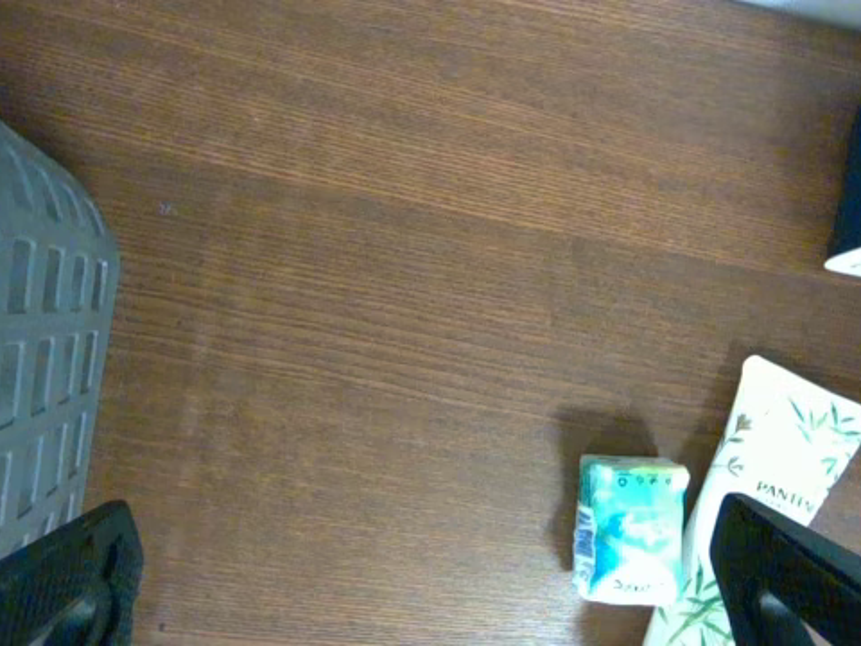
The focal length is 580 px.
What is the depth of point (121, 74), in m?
0.304
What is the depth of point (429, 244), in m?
0.321
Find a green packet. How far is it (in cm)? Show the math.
Pixel: (630, 505)
Edges: (626, 604), (634, 457)
Apparent size = sqrt((634 - 626)^2 + (604 - 457)^2) = 147 px
Actual size ≈ 7.6 cm
Depth = focal length * actual size / apparent size = 580 * 7.6 / 147 = 30.0 cm
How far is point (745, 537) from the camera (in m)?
0.085
